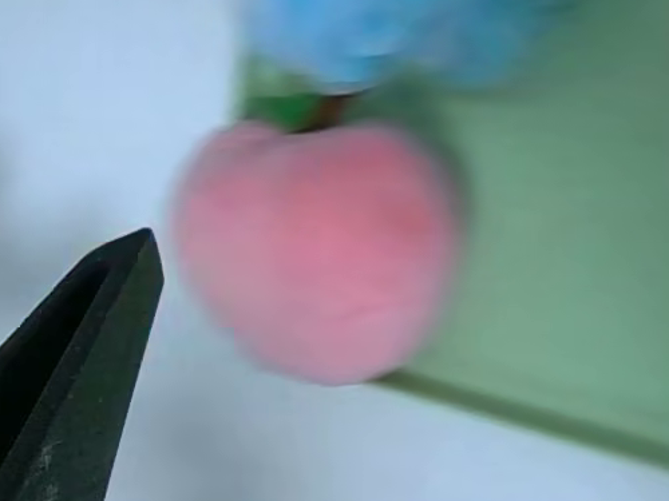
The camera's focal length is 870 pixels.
which of the peach at (313,247) and the spot at (165,357) does the camera see from farther away
Answer in a sentence.
That would be the spot at (165,357).
which of the spot at (18,159) and the spot at (628,313) does the camera see from farther away
Answer in a sentence.
That would be the spot at (18,159).
which of the spot at (511,87) and the spot at (163,486) does the camera see from farther away
Answer in a sentence.
That would be the spot at (163,486).
How far back from the lens is the spot at (609,52)? Answer in a sentence.
The camera is 32.9 cm from the spot at (609,52).
Depth of the spot at (304,289) from the viewer? Tell me briefly.
31.1 cm or so.
